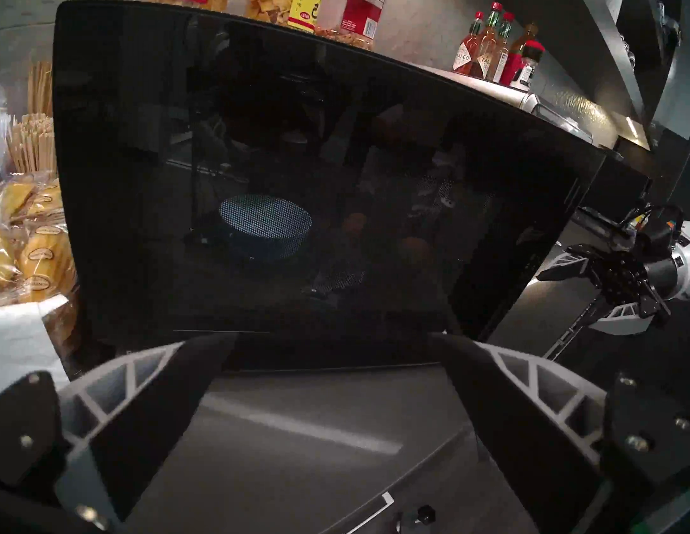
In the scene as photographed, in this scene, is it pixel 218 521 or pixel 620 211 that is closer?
pixel 218 521

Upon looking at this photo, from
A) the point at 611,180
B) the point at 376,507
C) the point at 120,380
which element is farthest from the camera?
the point at 611,180

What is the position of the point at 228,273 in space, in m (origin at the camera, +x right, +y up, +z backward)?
(-0.089, -0.005, -0.230)

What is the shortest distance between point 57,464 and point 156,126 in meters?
0.17

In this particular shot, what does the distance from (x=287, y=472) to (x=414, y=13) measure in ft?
2.86

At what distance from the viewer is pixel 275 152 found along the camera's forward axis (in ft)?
0.60

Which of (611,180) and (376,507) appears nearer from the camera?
(376,507)

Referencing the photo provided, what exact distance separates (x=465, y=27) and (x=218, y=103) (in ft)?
2.89

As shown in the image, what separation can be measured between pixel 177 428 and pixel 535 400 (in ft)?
0.29

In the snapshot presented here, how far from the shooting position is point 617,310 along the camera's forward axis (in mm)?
291

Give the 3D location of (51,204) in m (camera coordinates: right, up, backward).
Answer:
(-0.284, 0.059, -0.246)

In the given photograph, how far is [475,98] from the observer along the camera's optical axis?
189 millimetres

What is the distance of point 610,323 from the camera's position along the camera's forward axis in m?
0.29

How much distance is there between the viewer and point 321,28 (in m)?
0.43

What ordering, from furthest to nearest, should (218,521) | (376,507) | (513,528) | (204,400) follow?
(513,528) > (376,507) > (204,400) > (218,521)

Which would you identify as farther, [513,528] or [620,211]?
[620,211]

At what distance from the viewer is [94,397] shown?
0.197 ft

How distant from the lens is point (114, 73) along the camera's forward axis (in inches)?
5.24

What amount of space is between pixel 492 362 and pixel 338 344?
241 mm

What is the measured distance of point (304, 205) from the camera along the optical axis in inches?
8.26

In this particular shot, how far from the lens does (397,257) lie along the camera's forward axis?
0.26 meters

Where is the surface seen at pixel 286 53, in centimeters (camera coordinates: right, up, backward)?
(-3.1, 11.5, -15.2)

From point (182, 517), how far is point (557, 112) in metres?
0.73
